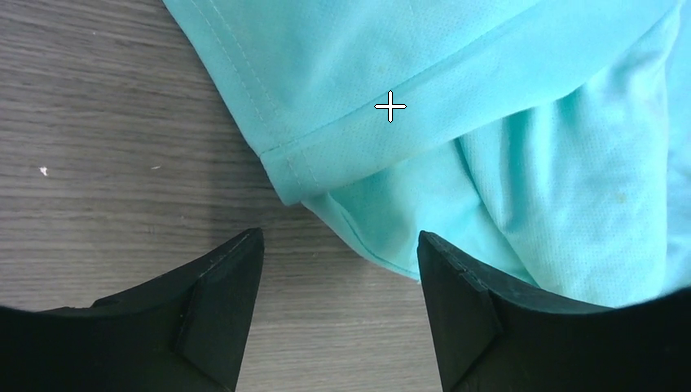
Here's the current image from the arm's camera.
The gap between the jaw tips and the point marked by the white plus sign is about 6 centimetres.
